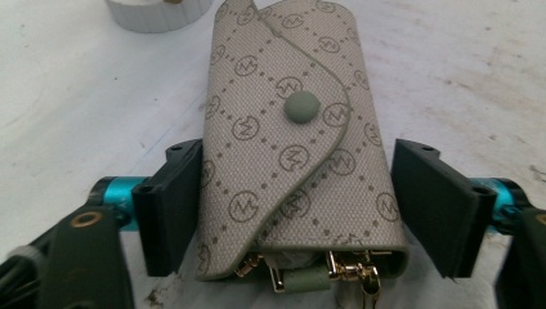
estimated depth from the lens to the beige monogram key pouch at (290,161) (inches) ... 3.0
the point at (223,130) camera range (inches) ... 3.5
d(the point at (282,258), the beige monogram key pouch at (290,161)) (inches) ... 1.1
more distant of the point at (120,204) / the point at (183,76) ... point at (183,76)
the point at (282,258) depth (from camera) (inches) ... 3.0
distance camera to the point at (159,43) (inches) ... 5.7
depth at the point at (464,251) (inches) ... 2.6
